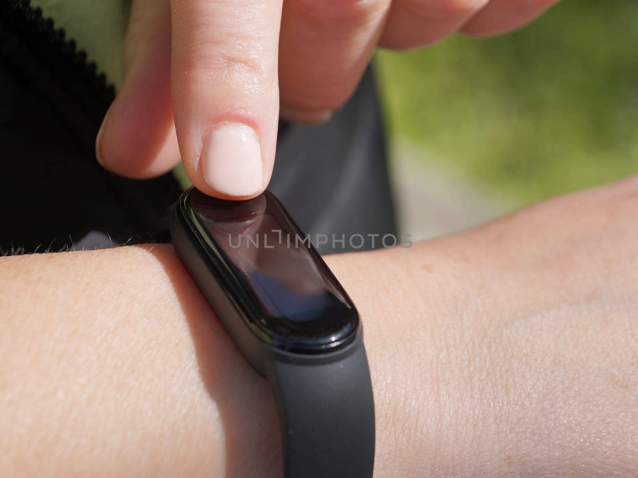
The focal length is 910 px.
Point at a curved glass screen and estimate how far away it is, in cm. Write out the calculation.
Location: (275, 273)
Opposite edges: (193, 189), (337, 345)
Span in pixels = sqrt((337 - 193)^2 + (345 - 189)^2) = 212 px
Real span ≈ 3.5 cm
Depth = focal length * real span / span in pixels = 910 * 3.5 / 212 = 15.0 cm
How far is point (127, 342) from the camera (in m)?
0.15
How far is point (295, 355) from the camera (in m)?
0.14
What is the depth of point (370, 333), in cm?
16.5
